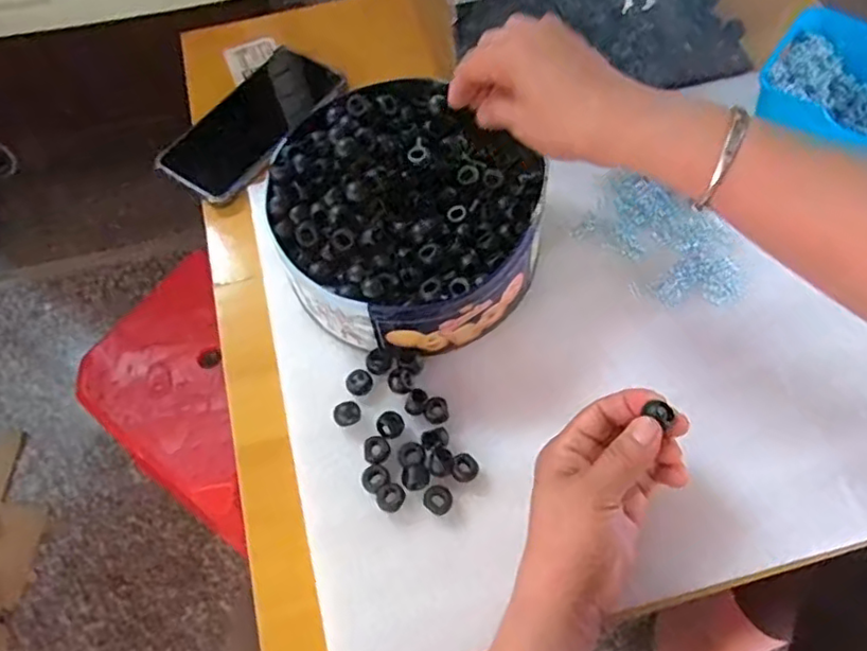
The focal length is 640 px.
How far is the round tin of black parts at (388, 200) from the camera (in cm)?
45.4
